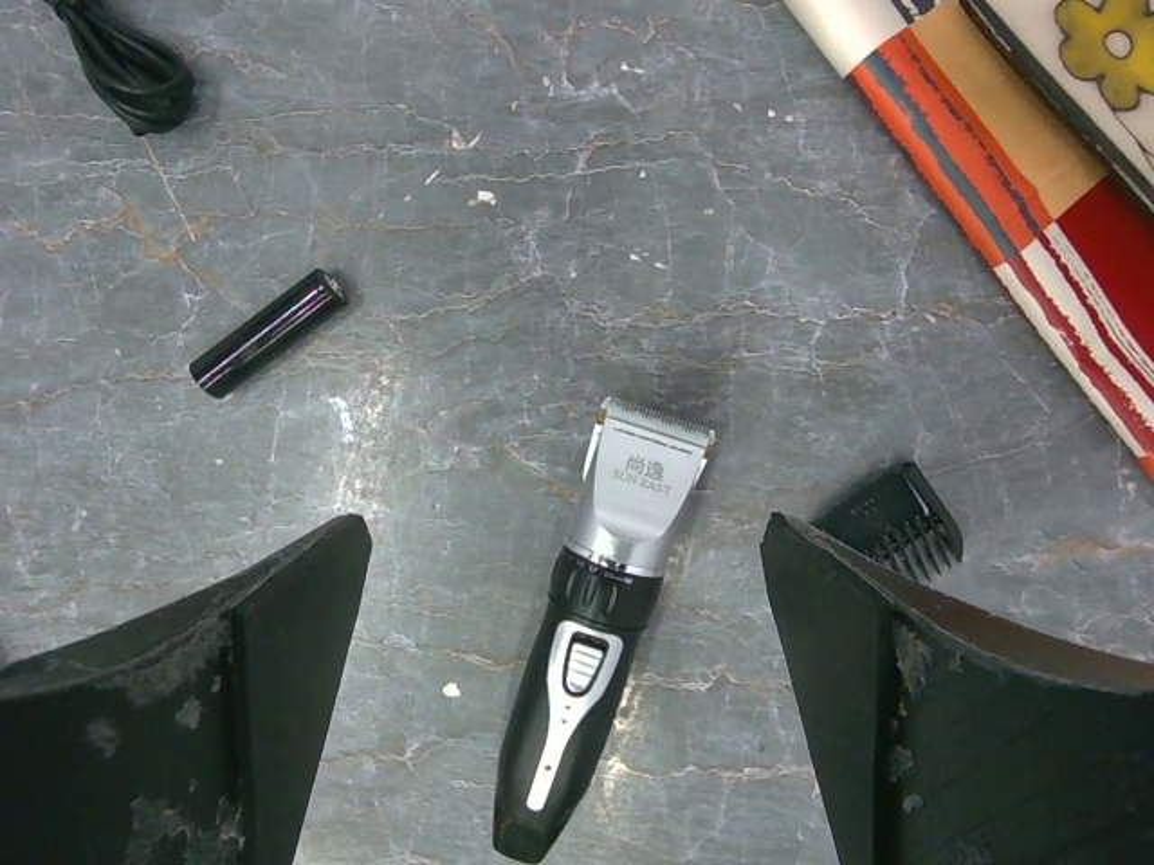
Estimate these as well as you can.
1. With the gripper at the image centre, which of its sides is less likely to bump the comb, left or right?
left
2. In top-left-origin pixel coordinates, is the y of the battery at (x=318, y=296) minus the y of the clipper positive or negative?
negative
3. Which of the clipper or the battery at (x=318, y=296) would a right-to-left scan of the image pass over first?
the clipper
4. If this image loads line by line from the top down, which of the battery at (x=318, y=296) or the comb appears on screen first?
the battery
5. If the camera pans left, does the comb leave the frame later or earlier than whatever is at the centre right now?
earlier
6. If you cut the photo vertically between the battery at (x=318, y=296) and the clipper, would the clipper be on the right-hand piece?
yes
